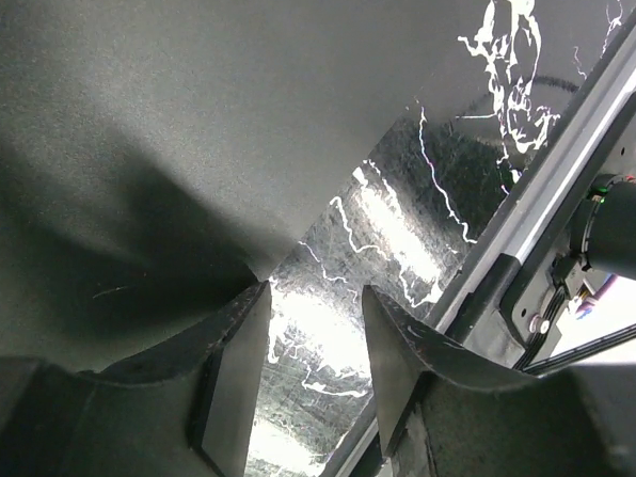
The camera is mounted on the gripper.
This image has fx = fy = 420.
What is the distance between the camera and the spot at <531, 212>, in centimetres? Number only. 27
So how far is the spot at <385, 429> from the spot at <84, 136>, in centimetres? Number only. 11
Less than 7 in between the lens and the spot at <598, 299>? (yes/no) no
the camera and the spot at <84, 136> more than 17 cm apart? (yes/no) no
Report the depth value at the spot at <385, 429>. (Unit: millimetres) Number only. 110
